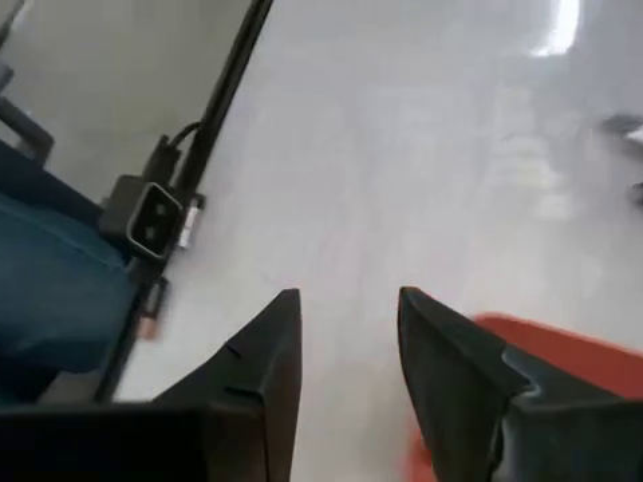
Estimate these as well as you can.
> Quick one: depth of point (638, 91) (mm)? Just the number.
301
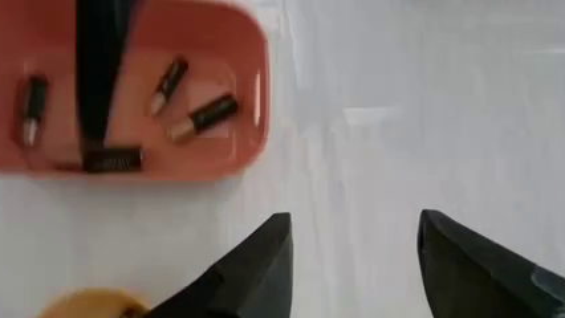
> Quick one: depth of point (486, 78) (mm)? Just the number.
342
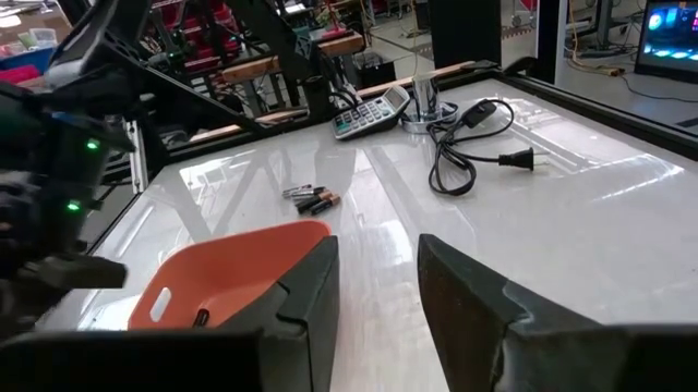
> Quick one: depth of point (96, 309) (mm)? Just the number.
373
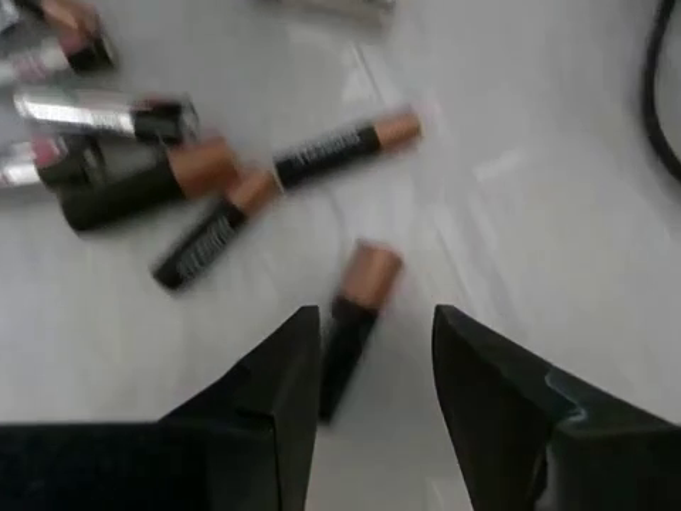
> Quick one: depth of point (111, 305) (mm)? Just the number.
125
